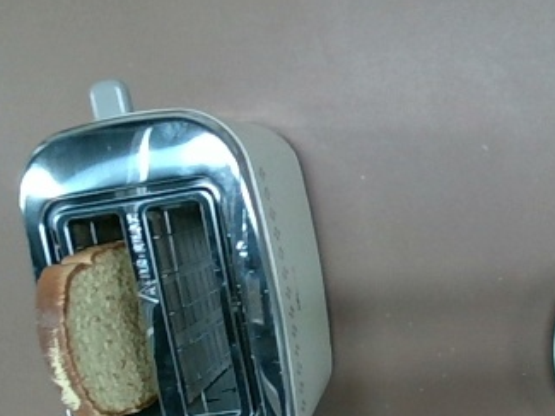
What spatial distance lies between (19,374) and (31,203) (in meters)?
0.295

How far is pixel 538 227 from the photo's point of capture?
1.765ft

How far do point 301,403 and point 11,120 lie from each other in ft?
1.254

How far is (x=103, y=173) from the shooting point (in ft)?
1.381

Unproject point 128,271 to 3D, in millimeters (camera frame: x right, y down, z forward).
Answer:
(-97, 44, 454)

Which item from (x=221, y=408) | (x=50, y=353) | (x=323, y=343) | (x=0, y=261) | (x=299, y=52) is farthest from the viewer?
(x=0, y=261)

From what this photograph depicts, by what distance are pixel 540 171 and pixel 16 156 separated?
46.4cm

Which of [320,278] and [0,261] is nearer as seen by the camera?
[320,278]

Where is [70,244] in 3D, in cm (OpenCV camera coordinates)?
(-12.7, 2.4, 43.3)

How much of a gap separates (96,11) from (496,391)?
1.574ft

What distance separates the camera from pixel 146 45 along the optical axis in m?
0.605

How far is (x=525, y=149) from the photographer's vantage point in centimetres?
53.7

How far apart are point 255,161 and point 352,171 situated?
160 mm

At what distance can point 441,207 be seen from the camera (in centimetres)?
55.6

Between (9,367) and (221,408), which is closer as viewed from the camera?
(221,408)

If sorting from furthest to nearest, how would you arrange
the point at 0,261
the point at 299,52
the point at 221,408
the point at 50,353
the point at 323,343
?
1. the point at 0,261
2. the point at 299,52
3. the point at 323,343
4. the point at 221,408
5. the point at 50,353

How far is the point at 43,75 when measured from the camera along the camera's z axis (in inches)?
24.72

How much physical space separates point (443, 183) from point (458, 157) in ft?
0.081

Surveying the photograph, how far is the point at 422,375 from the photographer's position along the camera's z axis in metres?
0.569

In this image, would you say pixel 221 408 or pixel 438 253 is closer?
pixel 221 408

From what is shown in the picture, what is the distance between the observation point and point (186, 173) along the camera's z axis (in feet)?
1.344

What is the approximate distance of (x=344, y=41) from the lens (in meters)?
0.565

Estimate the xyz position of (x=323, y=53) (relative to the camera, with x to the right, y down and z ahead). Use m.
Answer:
(0.041, -0.127, 0.570)
